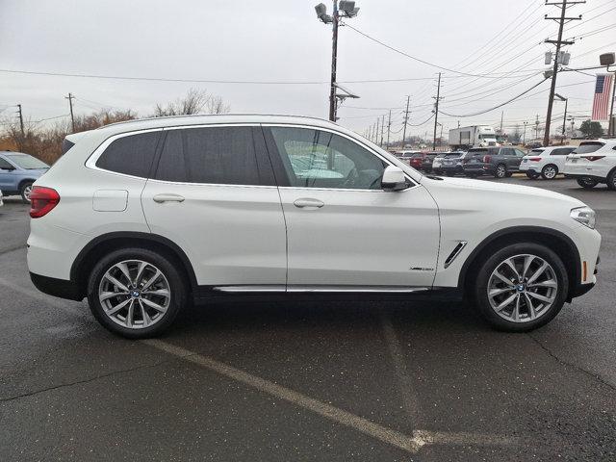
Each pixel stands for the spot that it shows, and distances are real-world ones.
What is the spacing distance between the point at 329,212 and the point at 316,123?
0.80 metres

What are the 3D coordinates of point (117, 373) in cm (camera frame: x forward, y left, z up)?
(319, 136, -102)

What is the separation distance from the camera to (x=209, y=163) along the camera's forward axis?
3.61 m

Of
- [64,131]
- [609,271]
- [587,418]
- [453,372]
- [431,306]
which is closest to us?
[587,418]

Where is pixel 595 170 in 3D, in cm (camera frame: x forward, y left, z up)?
(1530, -984, 206)

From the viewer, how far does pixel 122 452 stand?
92.9 inches

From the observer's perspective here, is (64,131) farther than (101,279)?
Yes

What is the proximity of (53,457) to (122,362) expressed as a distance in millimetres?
1046

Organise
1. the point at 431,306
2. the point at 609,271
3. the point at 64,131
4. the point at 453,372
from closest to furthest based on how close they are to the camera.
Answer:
1. the point at 453,372
2. the point at 431,306
3. the point at 609,271
4. the point at 64,131

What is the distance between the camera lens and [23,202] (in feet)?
47.4

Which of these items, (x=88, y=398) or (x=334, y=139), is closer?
(x=88, y=398)

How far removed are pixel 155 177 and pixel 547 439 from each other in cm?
318

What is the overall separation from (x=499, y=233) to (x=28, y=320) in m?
4.28

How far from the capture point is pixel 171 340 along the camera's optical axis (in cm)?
375

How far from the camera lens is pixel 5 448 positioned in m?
2.39

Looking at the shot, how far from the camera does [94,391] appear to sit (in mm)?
2967

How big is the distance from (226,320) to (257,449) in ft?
6.25

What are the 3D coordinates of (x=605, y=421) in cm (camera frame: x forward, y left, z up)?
(260, -173, -111)

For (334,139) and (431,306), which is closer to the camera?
(334,139)

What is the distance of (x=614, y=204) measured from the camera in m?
12.3

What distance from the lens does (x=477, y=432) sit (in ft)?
8.25

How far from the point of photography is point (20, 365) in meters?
3.31

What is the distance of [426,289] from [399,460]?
162 centimetres
